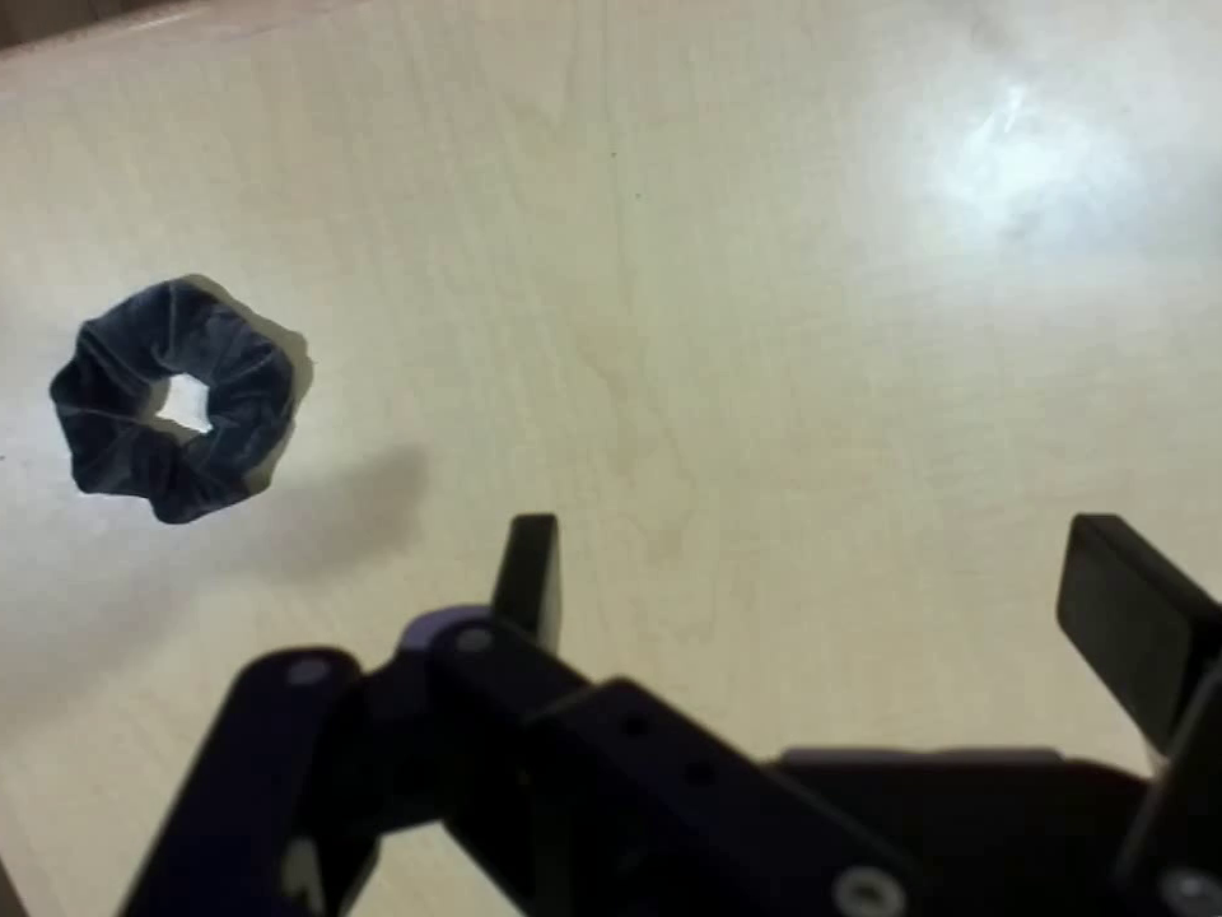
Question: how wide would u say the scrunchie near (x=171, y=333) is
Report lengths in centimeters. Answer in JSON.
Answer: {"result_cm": 9}

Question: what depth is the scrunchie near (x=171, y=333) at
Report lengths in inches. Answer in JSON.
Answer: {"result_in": 16}

